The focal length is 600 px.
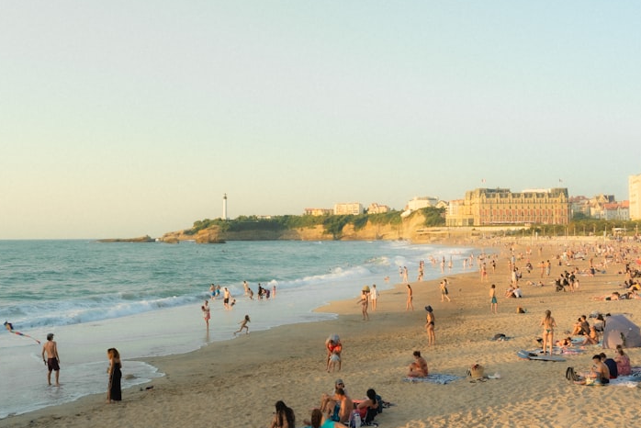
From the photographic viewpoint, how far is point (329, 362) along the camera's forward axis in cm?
1355

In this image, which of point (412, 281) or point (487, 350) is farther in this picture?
point (412, 281)

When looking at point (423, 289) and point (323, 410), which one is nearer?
point (323, 410)

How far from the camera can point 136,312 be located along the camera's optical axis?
27603mm

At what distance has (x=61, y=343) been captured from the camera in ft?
63.6

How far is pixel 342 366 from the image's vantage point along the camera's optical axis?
1410cm

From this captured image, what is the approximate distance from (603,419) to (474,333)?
947 centimetres

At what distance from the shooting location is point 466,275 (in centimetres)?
4472

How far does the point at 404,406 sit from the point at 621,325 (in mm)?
7148

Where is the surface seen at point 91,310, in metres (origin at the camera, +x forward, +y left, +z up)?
(27.58, 10.37, -4.40)

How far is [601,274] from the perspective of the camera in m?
37.4

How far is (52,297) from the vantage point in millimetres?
35805

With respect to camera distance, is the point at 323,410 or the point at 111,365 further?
the point at 111,365

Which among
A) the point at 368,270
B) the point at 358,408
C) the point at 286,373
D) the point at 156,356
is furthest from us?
the point at 368,270

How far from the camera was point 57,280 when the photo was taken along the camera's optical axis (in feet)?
159

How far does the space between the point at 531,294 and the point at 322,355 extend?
15922mm

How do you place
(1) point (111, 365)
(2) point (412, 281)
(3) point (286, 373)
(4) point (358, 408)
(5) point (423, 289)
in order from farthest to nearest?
(2) point (412, 281) → (5) point (423, 289) → (3) point (286, 373) → (1) point (111, 365) → (4) point (358, 408)

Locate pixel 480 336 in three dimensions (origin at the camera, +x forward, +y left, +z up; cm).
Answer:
(1747, -472, -361)

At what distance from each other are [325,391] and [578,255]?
50.5 metres

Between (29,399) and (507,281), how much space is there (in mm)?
29840

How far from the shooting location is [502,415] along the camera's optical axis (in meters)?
9.20

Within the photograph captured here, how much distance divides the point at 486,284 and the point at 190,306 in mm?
17405

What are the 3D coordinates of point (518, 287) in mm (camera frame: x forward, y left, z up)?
(28620, -9575, -3582)
